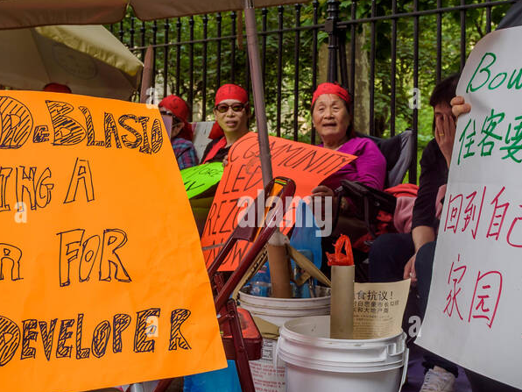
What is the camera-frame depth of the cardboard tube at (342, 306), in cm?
317.0
